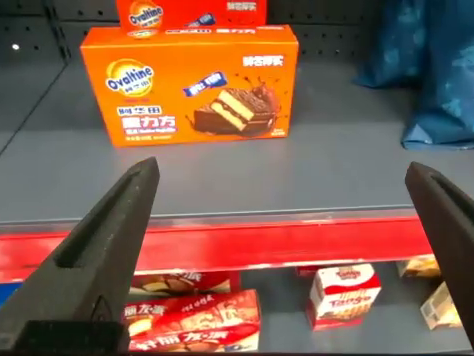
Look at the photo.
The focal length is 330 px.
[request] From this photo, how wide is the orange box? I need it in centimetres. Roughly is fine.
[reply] Around 10cm.
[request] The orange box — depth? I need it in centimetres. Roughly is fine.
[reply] Around 29cm.
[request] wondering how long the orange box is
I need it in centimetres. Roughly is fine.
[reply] Around 17cm.
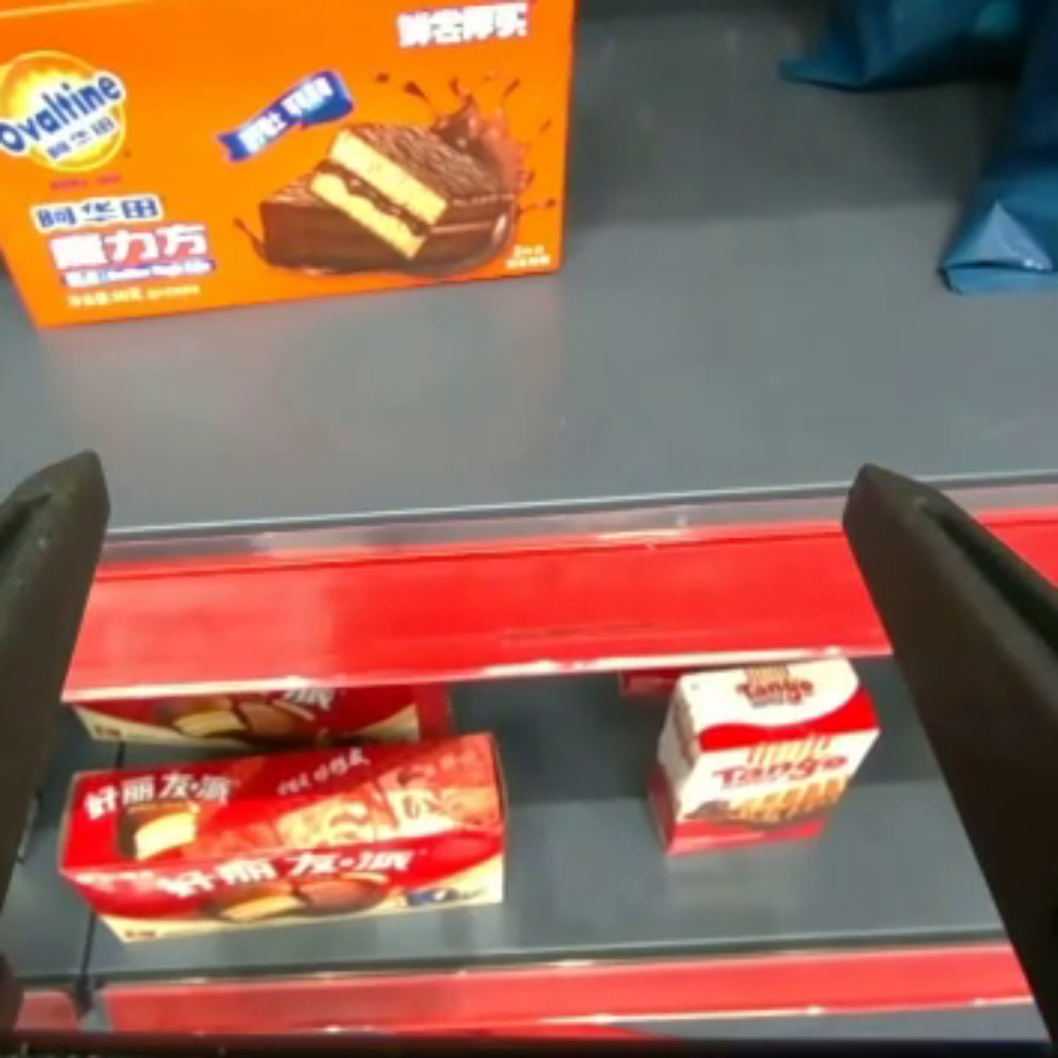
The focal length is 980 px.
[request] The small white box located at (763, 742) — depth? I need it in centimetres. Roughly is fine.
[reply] Around 53cm.
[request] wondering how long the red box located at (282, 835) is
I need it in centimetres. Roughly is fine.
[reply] Around 24cm.
